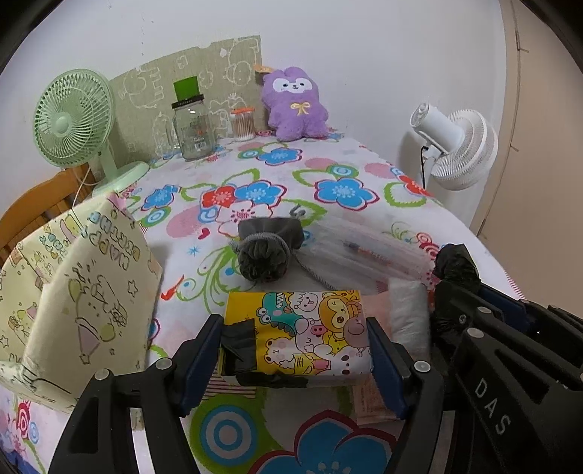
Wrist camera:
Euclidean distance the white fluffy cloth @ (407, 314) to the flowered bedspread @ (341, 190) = 20 cm
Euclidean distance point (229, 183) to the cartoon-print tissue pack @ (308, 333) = 28 cm
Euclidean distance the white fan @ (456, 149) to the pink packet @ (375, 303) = 64 cm
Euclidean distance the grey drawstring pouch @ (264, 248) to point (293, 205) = 11 cm
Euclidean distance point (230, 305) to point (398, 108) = 78 cm
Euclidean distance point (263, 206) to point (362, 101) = 55 cm
